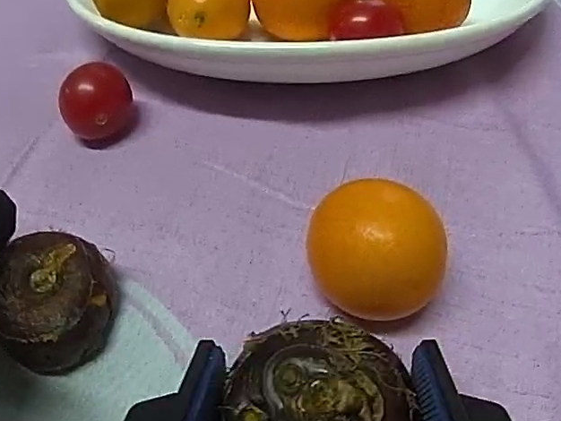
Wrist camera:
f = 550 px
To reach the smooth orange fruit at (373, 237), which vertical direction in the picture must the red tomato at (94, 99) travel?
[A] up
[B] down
B
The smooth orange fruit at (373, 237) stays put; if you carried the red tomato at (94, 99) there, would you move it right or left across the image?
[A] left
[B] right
B
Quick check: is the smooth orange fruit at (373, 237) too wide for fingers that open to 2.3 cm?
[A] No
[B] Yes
B
